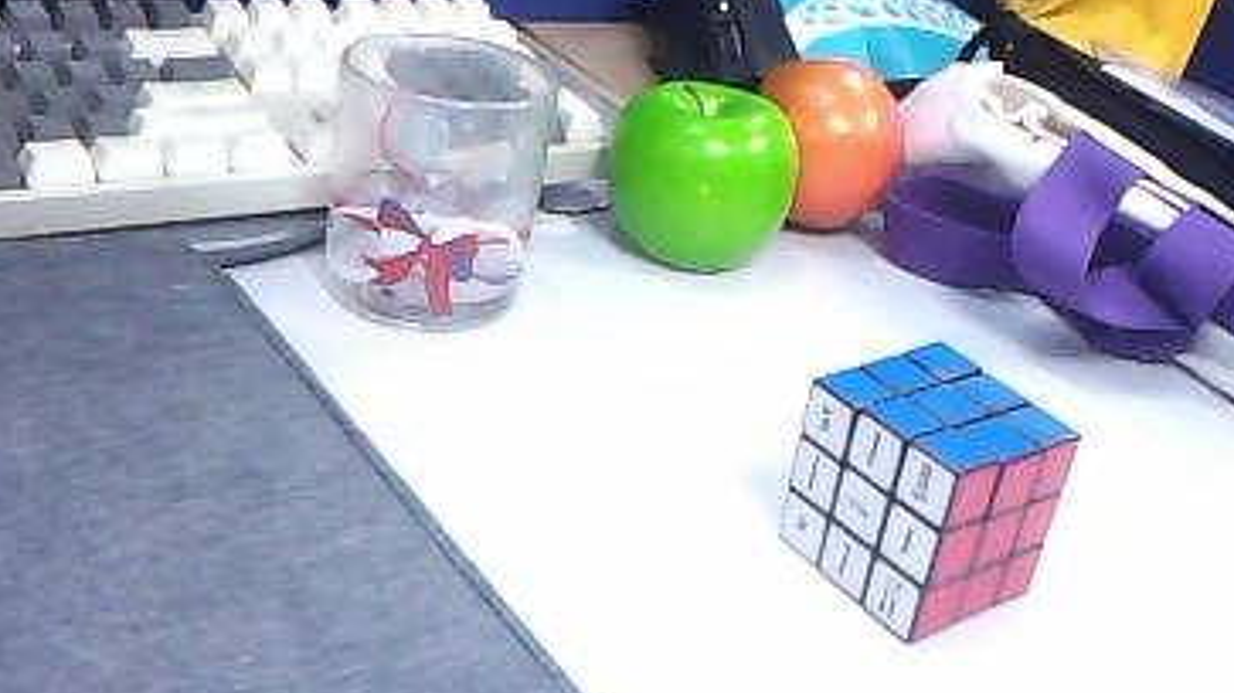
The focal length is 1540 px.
(1) If the camera faces along -z, as in OpenGL, which would have the larger z coordinate, the cube at pixel x=926, y=484 or the green apple?
Solution: the cube
(2) If the cube at pixel x=926, y=484 shifted slightly left in the frame, would the horizontal distance between the cube at pixel x=926, y=484 and the green apple shrink?
Solution: yes
(3) Suppose the cube at pixel x=926, y=484 leans over sideways onto the green apple. Which side of the cube at pixel x=926, y=484 should be propped, right or left, camera's view?
Solution: left
(4) A caption banner slides in from one edge of the photo. From which edge, top or bottom, must it come to cover the cube at pixel x=926, y=484 before the green apple?
Solution: bottom
(5) Picture a shutter sliding down over the image from the top. Which gets covered first: the cube at pixel x=926, y=484 or the green apple?
Solution: the green apple
